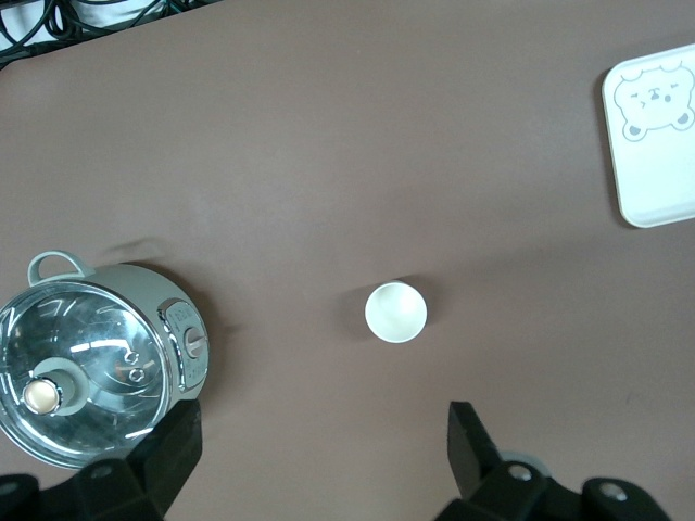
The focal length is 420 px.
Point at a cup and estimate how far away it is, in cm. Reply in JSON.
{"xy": [394, 309], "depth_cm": 54.9}
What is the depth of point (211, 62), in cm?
58.6
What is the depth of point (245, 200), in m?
0.607
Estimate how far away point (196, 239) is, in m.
0.618
